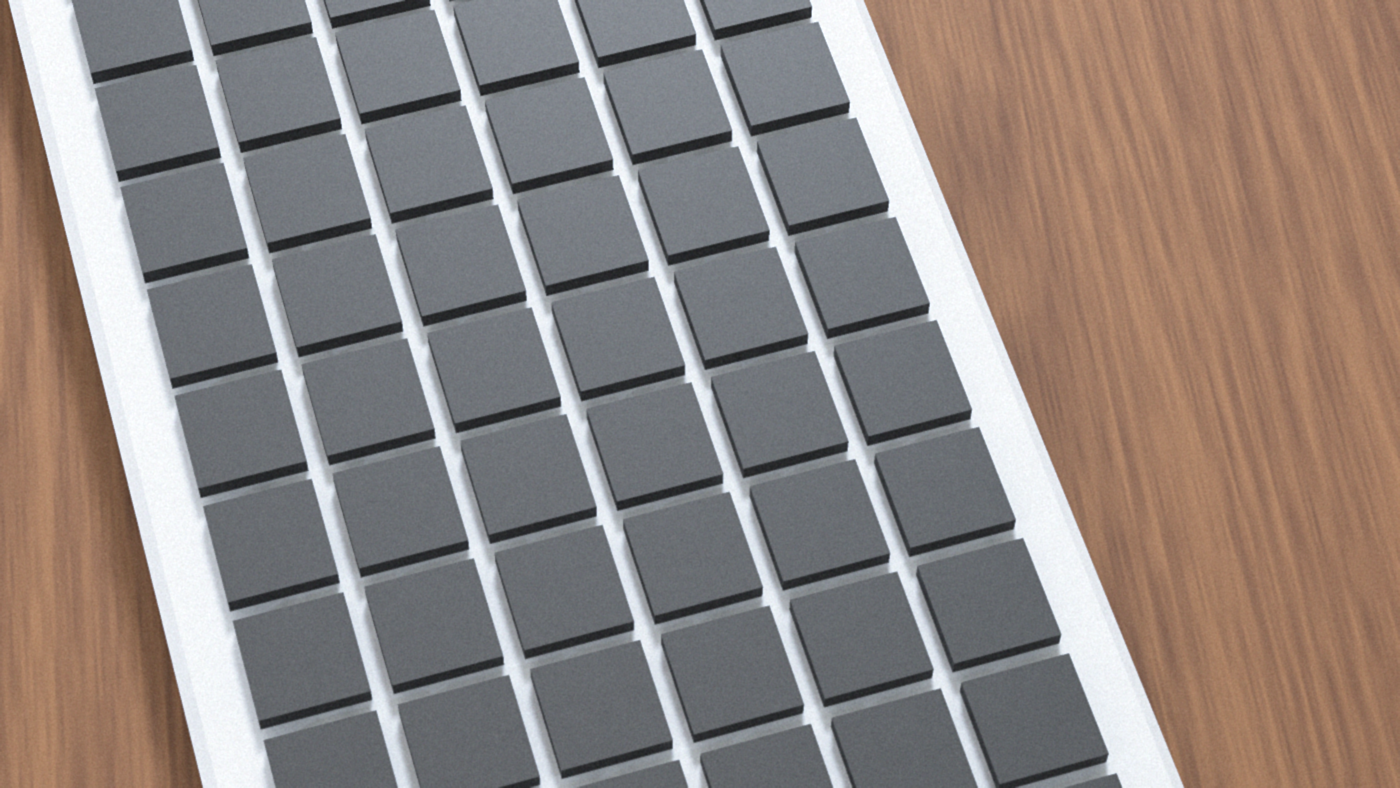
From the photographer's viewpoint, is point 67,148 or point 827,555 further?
point 67,148

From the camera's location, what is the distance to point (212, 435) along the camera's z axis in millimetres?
477

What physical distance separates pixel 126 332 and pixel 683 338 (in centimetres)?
8.3

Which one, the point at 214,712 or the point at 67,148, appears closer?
the point at 214,712

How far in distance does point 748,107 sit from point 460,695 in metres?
0.108

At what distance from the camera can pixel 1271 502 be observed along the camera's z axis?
494mm

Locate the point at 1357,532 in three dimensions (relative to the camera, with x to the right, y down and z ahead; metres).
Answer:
(0.098, 0.021, 0.491)

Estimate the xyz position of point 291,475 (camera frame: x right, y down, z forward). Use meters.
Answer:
(-0.059, 0.012, 0.478)

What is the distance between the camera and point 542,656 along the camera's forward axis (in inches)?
18.25

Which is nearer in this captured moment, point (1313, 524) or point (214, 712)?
point (214, 712)

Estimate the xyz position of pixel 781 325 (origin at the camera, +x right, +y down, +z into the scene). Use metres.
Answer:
(0.012, -0.010, 0.488)

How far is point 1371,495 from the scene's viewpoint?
1.623ft

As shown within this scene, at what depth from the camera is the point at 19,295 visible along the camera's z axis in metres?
0.509

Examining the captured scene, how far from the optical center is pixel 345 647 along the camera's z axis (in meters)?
0.461

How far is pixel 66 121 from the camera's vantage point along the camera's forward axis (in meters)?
0.508

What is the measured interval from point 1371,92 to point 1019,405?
0.301 ft

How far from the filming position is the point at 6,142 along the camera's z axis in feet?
1.715

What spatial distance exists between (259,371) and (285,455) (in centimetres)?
1.7

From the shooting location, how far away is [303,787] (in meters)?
0.450

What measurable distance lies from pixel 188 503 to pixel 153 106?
68 mm

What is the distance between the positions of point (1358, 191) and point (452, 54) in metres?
0.145
